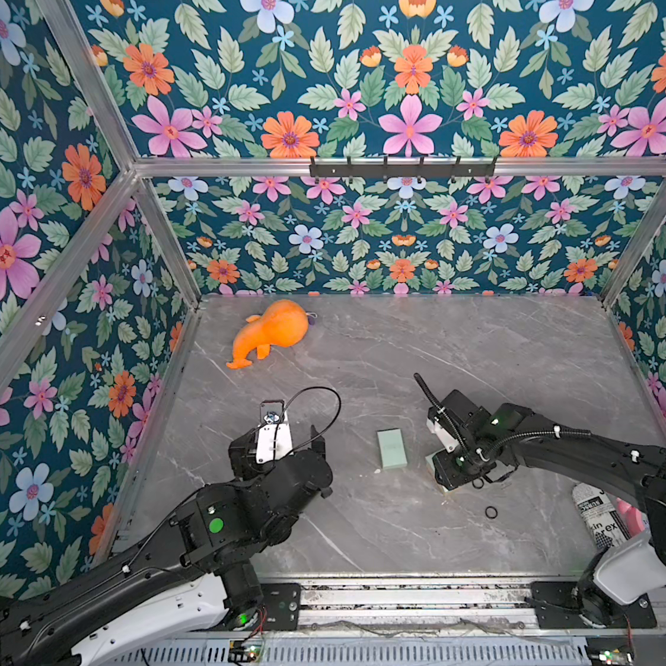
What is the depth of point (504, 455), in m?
0.613
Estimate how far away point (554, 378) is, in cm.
106.1
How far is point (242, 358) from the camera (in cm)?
107.2
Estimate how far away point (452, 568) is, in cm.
79.9
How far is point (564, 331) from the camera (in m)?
1.155
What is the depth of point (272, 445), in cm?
59.9
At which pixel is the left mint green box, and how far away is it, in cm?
(391, 445), 92.0 cm
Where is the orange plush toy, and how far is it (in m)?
(283, 324), 1.082 m
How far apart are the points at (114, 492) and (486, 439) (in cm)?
80.0
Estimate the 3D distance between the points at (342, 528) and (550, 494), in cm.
42.2
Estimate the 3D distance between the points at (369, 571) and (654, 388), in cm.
81.7
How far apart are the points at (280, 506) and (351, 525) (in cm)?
37.3
